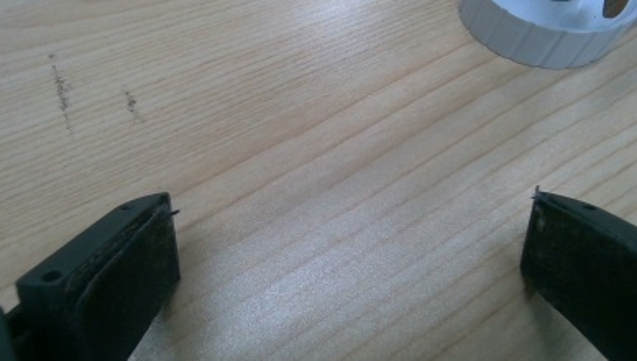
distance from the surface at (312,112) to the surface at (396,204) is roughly 4.1 centimeters
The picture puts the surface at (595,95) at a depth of 12.3 centimeters.
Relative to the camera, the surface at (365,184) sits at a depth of 10.7 centimeters.
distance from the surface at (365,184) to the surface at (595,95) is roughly 8.7 centimeters
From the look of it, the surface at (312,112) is 11.9 centimeters from the camera.
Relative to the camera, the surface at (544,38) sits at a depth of 12.0 centimeters.
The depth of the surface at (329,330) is 8.8 centimeters.
